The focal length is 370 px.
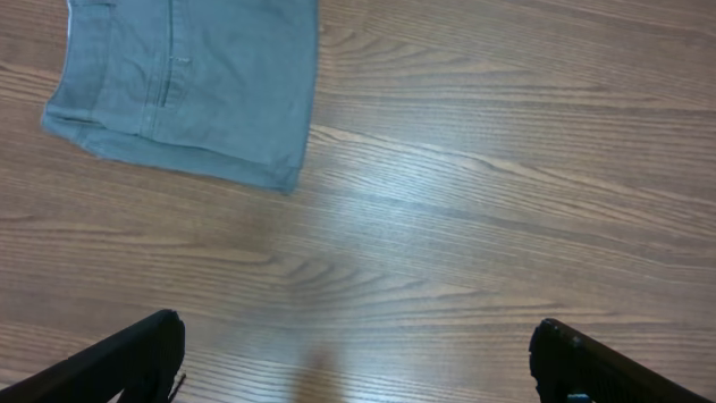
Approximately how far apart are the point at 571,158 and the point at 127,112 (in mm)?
520

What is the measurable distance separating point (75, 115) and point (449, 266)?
0.438 m

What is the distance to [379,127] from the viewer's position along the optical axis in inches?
17.62

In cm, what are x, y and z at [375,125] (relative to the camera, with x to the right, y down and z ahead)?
(2.1, -9.2, 44.7)

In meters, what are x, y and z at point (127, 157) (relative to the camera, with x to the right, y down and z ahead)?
(-0.249, -0.048, 0.397)

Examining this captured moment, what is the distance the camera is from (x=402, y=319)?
17.37 inches

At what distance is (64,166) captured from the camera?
0.417 m

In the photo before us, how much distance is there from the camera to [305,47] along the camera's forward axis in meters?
0.426

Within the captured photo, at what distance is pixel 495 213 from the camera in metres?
0.455

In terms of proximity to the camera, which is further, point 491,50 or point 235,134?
point 491,50

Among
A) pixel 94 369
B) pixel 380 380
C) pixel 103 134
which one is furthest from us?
pixel 380 380

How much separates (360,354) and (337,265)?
0.360ft

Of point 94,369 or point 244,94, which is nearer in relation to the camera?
point 94,369

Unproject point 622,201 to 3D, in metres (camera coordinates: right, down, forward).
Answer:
(0.341, 0.000, 0.469)

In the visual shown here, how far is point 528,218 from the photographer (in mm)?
458

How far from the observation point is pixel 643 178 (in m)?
0.472

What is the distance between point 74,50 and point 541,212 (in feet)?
1.850

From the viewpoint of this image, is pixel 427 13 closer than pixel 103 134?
No

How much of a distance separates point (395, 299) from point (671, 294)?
361mm

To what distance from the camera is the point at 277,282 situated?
17.00 inches

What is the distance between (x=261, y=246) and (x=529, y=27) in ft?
1.422

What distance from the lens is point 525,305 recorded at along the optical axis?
0.453m

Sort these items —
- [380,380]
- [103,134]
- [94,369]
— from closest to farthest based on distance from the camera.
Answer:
[94,369] → [103,134] → [380,380]
